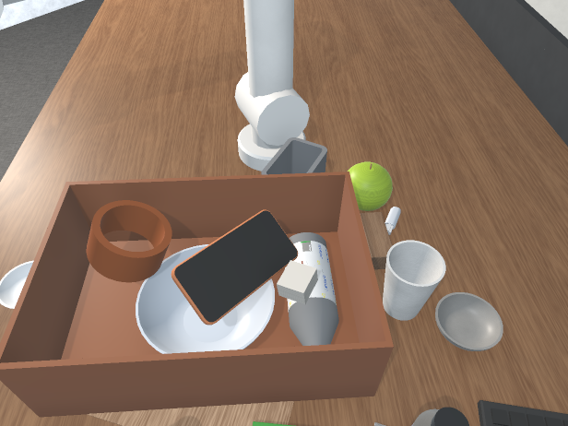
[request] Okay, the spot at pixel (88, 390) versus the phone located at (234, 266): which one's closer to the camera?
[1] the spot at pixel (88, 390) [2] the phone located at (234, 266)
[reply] [1]
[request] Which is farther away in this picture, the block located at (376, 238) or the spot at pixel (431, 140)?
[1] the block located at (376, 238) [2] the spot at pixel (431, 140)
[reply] [2]
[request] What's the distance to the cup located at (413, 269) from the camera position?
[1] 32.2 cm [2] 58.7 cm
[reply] [2]
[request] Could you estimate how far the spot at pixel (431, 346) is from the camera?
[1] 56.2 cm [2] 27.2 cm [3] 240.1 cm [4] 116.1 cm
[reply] [1]
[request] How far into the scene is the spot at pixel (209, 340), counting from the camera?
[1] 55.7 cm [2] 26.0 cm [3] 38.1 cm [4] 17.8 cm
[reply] [1]
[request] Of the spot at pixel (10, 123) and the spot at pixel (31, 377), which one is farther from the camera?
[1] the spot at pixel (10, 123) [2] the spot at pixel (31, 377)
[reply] [1]
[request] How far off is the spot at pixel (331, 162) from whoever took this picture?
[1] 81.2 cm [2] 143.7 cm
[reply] [1]
